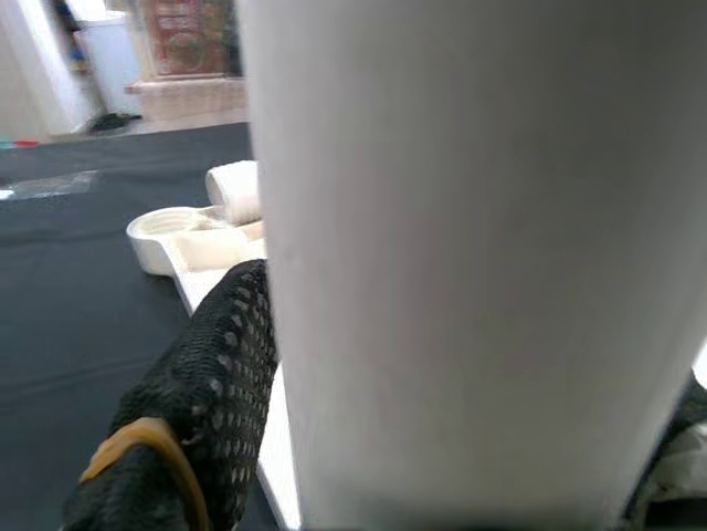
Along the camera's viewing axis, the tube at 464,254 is 5.0 centimeters out.
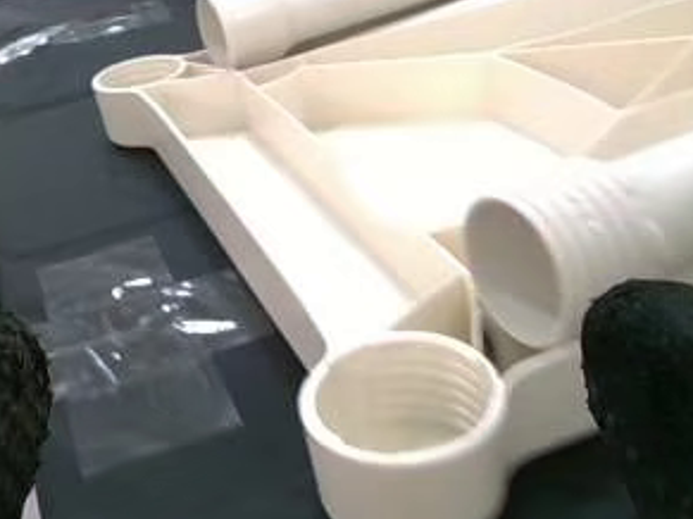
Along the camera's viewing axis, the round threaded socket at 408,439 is 26.0 centimeters out.
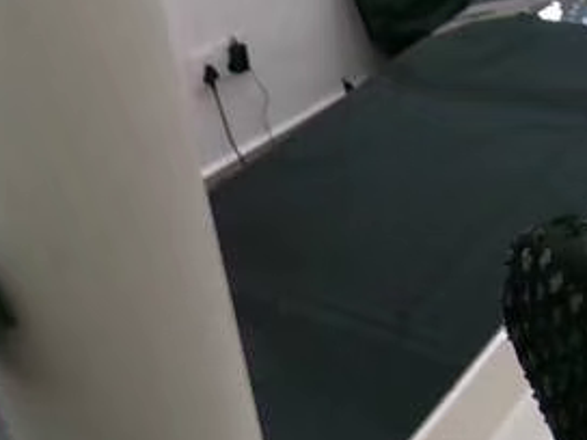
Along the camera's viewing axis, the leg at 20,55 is 8.0 centimeters out.
